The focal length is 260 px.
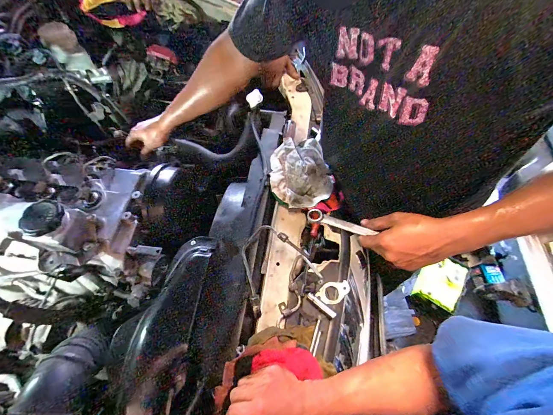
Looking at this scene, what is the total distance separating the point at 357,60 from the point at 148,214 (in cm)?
48.3

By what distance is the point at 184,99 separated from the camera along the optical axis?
0.574m

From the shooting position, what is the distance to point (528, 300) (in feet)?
3.277

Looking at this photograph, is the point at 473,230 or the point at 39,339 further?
the point at 39,339

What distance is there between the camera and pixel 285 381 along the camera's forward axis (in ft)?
1.273

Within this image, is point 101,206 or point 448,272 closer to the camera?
point 101,206

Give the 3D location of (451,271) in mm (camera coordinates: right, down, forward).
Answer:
(934, 342, 1380)

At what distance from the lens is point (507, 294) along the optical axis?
1045 mm

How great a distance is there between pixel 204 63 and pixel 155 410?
2.061 feet

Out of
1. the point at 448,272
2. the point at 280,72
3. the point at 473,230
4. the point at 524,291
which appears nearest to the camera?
the point at 473,230

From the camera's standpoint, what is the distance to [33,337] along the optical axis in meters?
0.513

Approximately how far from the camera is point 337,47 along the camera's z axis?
0.365 metres

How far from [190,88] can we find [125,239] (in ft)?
1.142

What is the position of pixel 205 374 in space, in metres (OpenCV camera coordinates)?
(-0.114, 0.269, 0.415)

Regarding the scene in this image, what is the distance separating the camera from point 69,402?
0.377m

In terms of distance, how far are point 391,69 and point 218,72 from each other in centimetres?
35.8

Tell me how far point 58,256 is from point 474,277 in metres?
1.852

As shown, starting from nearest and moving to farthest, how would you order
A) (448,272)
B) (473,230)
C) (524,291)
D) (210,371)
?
(473,230) → (210,371) → (524,291) → (448,272)

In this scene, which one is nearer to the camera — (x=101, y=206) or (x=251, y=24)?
(x=251, y=24)

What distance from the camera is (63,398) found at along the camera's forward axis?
14.82 inches

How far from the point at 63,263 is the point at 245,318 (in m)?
0.345

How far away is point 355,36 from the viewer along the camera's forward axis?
337 mm

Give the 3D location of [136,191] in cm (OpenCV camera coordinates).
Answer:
(-30.5, -3.6, 56.3)
